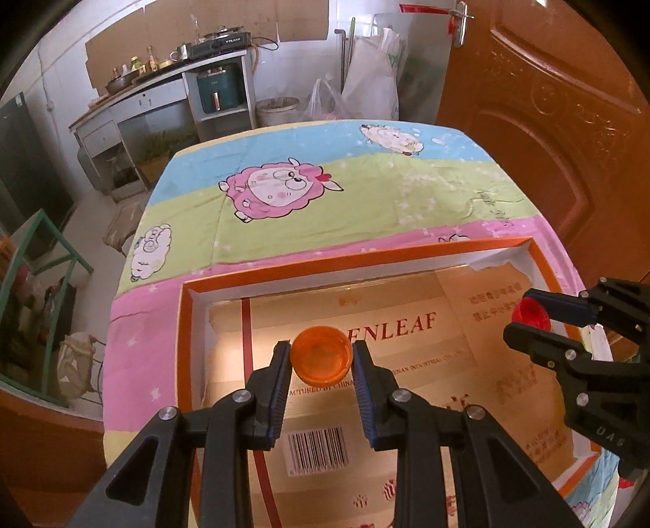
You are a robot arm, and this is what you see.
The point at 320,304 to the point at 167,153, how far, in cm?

around 165 cm

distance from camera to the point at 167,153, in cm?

around 119 cm

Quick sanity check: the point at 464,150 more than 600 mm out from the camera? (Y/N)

N

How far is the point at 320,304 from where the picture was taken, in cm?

around 17 cm

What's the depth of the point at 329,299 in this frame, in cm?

around 18 cm

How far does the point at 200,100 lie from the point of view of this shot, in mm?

around 1022 mm

